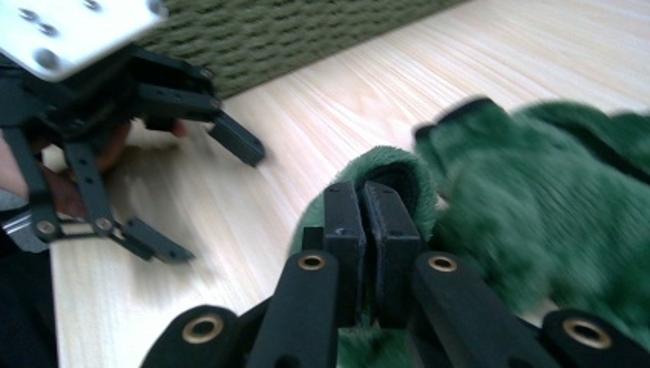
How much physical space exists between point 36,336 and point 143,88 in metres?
0.214

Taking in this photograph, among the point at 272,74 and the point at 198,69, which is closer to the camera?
the point at 198,69

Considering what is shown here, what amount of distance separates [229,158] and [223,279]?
97 millimetres

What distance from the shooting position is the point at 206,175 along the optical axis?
246mm

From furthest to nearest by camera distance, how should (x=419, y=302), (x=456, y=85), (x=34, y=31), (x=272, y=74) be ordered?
1. (x=272, y=74)
2. (x=456, y=85)
3. (x=34, y=31)
4. (x=419, y=302)

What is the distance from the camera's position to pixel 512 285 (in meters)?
0.140

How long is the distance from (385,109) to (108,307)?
0.230 metres

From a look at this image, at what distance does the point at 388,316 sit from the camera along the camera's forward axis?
0.077m

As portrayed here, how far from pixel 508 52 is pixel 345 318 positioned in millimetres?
311

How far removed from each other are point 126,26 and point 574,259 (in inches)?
8.93

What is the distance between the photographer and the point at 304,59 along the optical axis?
1.018 feet

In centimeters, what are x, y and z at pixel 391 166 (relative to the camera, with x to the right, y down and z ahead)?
(2.2, -0.6, 10.8)

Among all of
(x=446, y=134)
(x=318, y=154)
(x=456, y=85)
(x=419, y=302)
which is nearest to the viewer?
(x=419, y=302)

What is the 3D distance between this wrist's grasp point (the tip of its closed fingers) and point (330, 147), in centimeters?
14.0

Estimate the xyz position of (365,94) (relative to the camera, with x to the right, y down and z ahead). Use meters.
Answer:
(0.035, -0.076, 0.282)

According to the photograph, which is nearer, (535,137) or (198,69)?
(535,137)

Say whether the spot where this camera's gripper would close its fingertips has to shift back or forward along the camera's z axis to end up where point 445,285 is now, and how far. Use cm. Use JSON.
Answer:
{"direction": "back", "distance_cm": 5.0}

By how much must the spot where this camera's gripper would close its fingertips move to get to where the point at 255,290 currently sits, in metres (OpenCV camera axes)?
(-0.048, 0.053, 0.074)

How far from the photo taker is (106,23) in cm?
14.8

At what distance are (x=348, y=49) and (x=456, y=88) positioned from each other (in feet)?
0.373

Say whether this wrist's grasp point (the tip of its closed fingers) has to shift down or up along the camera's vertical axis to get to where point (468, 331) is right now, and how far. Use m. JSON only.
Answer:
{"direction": "down", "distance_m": 0.016}

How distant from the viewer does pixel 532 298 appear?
0.140 meters

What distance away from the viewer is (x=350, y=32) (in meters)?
0.318

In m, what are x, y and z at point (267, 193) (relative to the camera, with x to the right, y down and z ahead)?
(-0.039, 0.007, 0.228)

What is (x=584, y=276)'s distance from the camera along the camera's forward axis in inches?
5.62

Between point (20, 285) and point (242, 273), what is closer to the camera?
point (242, 273)

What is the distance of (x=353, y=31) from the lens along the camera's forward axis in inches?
12.51
